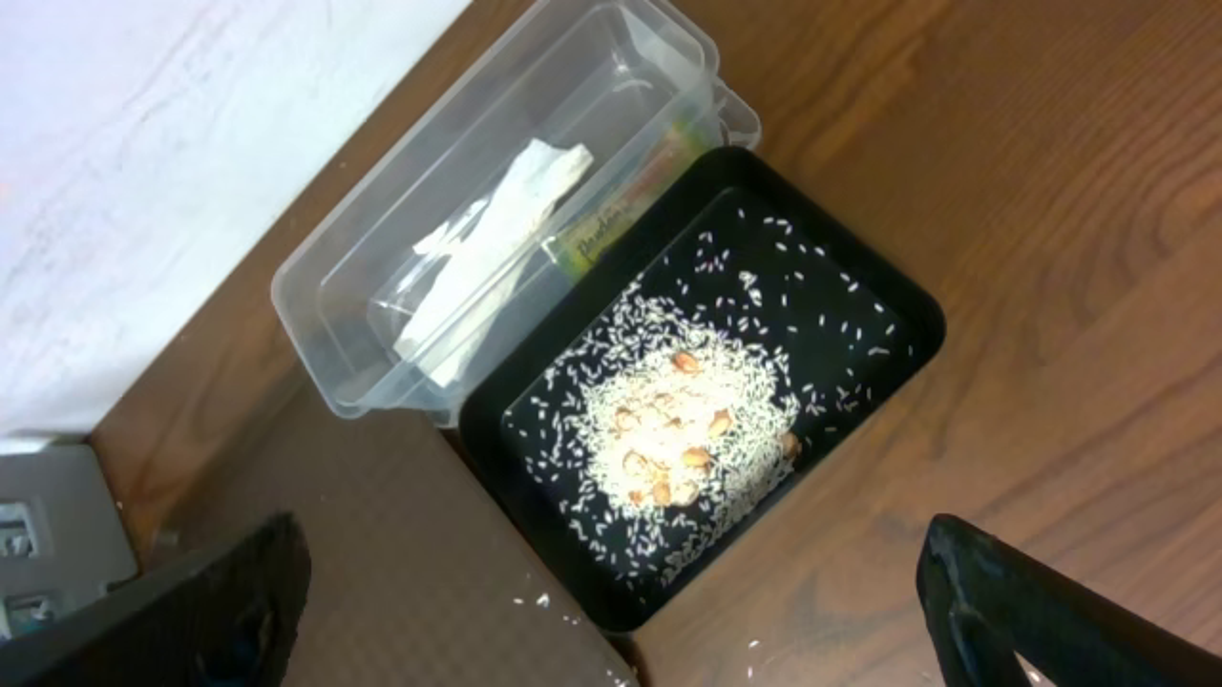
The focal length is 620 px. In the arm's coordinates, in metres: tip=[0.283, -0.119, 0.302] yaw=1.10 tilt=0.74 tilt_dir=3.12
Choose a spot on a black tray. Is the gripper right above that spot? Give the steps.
Black tray: at (850, 294)
Spot straight below the gripper: (794, 508)
Offset right in the image ~ 0.041 m
Offset up in the image ~ 0.131 m
Image right, in the arm's axes = (cos(yaw), sin(yaw)) = (cos(1.10), sin(1.10)) = (0.454, 0.891)
Image up, in the arm's axes = (-sin(yaw), cos(yaw)) = (-0.891, 0.454)
Move = offset right * image right + offset up * image up = 0.041 * (0.454, 0.891) + 0.131 * (-0.891, 0.454) = (-0.098, 0.096) m
New position = tip + move = (0.283, -0.119) + (-0.098, 0.096) = (0.185, -0.023) m
Distance to move = sqrt((-0.098)**2 + 0.096**2) = 0.137 m
Lined up (within 0.02 m)? 0.137 >= 0.02, so no
